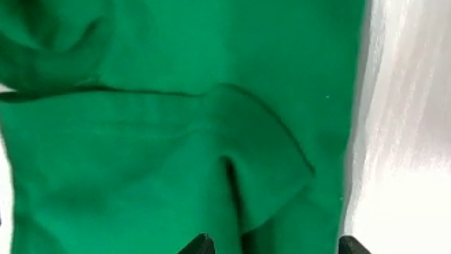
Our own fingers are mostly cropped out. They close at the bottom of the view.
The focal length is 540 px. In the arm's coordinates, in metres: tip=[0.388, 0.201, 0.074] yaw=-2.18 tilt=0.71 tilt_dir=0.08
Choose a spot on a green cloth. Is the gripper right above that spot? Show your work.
Green cloth: at (163, 3)
Spot straight below the gripper: (346, 187)
Gap right in the picture ≈ -0.061 m
Gap up in the picture ≈ 0.063 m
Picture right, in the arm's axes = (cos(yaw), sin(yaw)) = (cos(-2.18), sin(-2.18)) = (-0.572, -0.820)
Picture up, in the arm's axes = (-sin(yaw), cos(yaw)) = (0.820, -0.572)
Move = gap right × picture right + gap up × picture up = -0.061 × (-0.572, -0.820) + 0.063 × (0.820, -0.572) = (0.087, 0.014) m
Target = tip + move = (0.388, 0.201) + (0.087, 0.014) = (0.475, 0.215) m
Length of the move = √(0.087² + 0.014²) = 0.088 m
Lined up (within 0.02 m)? 0.088 ≥ 0.02, so no
